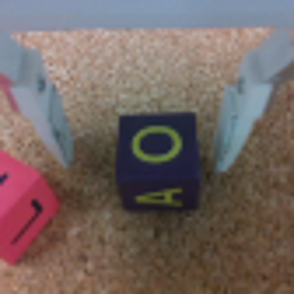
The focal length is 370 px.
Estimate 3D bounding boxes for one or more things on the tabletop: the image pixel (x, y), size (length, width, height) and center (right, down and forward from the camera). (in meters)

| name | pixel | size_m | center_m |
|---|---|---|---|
| dark purple letter block | [159, 155] | [0.035, 0.035, 0.033] | [0.006, 0.009, 0.171] |

